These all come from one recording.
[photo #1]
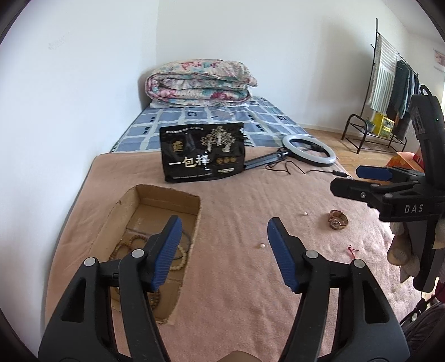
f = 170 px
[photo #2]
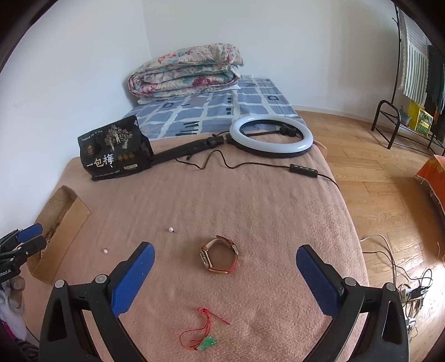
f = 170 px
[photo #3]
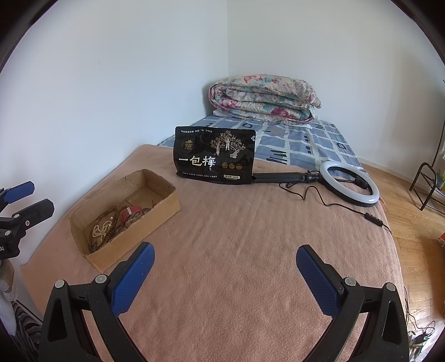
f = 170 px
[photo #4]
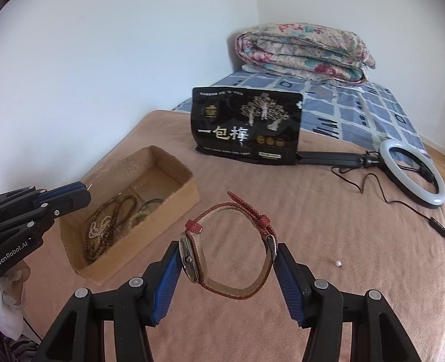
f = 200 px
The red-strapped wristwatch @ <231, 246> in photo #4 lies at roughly 288 millimeters from the camera.
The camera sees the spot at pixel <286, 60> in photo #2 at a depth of 1066 millimeters.
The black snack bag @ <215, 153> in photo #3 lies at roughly 479 millimeters from the camera.
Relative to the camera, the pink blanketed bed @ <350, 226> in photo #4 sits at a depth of 279 millimeters.
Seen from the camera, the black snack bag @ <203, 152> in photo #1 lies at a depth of 472 millimeters.
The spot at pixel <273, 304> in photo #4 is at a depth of 217 millimeters.
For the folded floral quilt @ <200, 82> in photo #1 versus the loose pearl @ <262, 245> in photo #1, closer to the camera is the loose pearl.
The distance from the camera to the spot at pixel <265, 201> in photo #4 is 343 millimeters.
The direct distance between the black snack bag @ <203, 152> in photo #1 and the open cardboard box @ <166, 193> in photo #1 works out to 163 millimeters.
